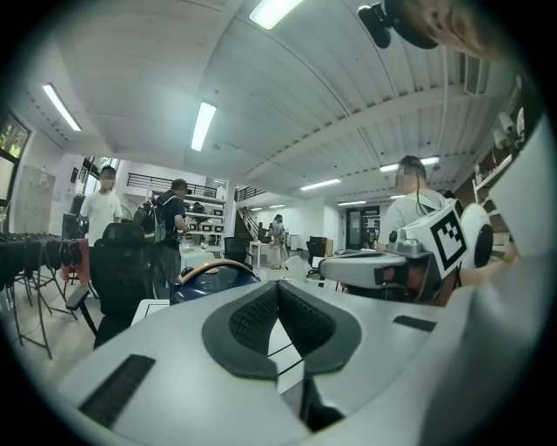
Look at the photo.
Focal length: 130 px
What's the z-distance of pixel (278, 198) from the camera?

5112 millimetres.

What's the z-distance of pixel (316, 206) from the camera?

4790 millimetres.

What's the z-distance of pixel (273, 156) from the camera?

2784 millimetres.

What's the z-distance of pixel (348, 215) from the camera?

5156 millimetres.

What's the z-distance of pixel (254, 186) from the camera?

4113 millimetres.

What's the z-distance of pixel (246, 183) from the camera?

3930 millimetres.

